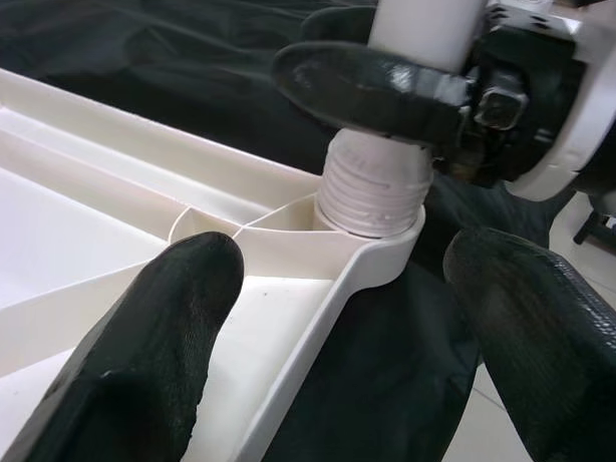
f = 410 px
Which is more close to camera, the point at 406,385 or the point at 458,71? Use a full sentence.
Between the point at 406,385 and the point at 458,71, the one more in the foreground is the point at 458,71.
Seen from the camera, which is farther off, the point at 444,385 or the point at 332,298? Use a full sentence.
Comparing the point at 332,298 and the point at 444,385, the more distant object is the point at 444,385.
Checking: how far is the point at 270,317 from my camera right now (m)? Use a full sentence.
From where the picture was taken, the point at 270,317 is about 0.172 m away.
